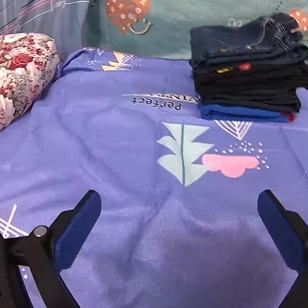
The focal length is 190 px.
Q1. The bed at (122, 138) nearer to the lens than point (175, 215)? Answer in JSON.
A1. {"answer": false}

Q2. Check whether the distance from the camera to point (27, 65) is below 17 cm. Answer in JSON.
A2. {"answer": false}

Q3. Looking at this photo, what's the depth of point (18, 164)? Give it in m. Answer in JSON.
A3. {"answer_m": 0.281}

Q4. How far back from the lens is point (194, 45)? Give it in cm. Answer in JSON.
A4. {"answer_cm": 33.8}

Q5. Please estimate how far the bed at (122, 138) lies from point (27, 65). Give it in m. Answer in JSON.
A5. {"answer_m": 0.365}

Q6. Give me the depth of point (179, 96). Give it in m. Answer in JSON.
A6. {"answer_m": 0.401}

